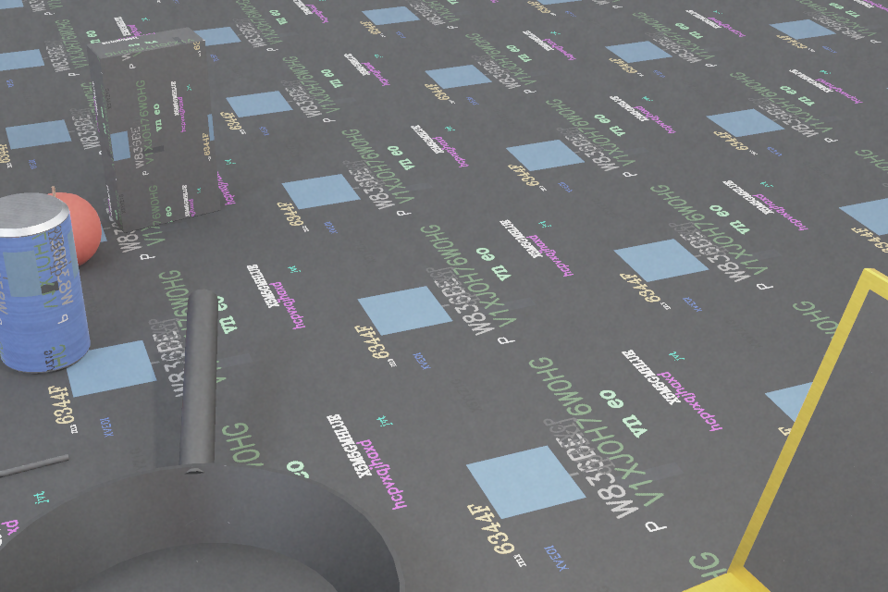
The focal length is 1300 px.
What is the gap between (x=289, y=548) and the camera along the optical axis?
79.3cm

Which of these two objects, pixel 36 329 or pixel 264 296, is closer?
pixel 36 329

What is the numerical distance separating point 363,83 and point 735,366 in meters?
0.661

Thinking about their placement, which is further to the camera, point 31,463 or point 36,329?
point 36,329

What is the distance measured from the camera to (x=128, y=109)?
3.659 feet

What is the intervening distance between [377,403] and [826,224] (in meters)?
0.488

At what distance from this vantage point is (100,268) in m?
1.110

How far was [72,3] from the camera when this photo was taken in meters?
1.735

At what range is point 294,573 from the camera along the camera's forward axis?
780 millimetres

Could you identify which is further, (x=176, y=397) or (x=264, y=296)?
(x=264, y=296)

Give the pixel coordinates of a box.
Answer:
[154, 127]

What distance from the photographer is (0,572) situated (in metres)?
0.731

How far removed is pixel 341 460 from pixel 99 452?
0.544 ft

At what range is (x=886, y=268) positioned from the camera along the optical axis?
1115 millimetres

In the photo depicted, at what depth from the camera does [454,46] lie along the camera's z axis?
1.594m

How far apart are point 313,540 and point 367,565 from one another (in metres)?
0.050

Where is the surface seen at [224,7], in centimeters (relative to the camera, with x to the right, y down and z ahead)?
(-29.0, -38.1, 172.0)

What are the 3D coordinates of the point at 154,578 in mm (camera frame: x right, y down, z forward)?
(-172, 168, 776)
